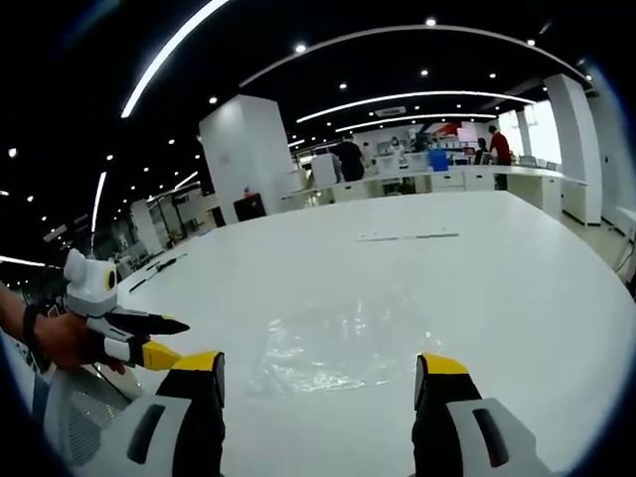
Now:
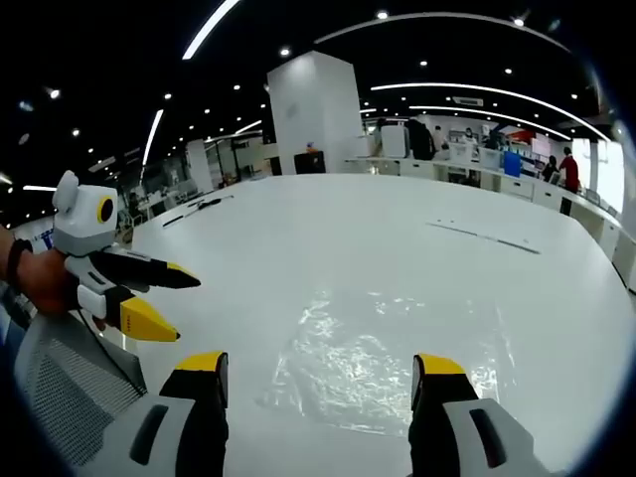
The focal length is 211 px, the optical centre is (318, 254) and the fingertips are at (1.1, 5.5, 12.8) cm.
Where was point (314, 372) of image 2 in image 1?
[284, 366]
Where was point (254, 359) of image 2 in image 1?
[235, 370]
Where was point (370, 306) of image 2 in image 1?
[320, 317]
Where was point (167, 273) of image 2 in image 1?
[163, 323]
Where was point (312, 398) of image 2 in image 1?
[288, 383]
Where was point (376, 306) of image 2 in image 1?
[325, 316]
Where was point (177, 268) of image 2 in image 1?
[171, 318]
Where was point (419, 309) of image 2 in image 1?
[359, 310]
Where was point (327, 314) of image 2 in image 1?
[285, 327]
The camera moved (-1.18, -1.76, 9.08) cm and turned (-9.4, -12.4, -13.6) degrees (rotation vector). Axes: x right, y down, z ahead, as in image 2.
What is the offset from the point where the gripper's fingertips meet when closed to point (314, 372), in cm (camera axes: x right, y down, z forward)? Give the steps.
Same point in image 1: (284, 366)
Lens distortion: noticeable, but triangulation still works here
Corrected for the turn = (284, 366) rotated by (9.4, 12.4, 13.6) degrees = (311, 318)
Shift in y = 318 - 372 = -54 px
Pixels from centre = 318 - 254 = 64 px
Depth = (focal length * move down - pixels from centre * move ahead) / shift = (211 * (-1.76) - 64 * 9.08) / (-54) = (-371.36 - 581.12) / (-54) = -952.48 / (-54) = 17.6 cm
Right of the camera ≈ -0.4 cm
Down from the camera ≈ 11.1 cm
Offset = (right, down, depth) - fingertips = (-0.4, 11.1, 17.6) - (1.1, 5.5, 12.8) = (-1.5, 5.6, 4.8) cm
Would the fingertips close on that exact spot? no
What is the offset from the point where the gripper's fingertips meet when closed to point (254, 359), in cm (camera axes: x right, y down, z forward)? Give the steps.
Same point in image 1: (235, 370)
Lens distortion: too large to triangulate
Depth by eye ≈ 19.7 cm
Right of the camera ≈ -6.7 cm
Down from the camera ≈ 11.1 cm
Offset = (right, down, depth) - fingertips = (-6.7, 11.1, 19.7) - (1.1, 5.5, 12.8) = (-7.8, 5.6, 6.9) cm
Would the fingertips close on that exact spot? no
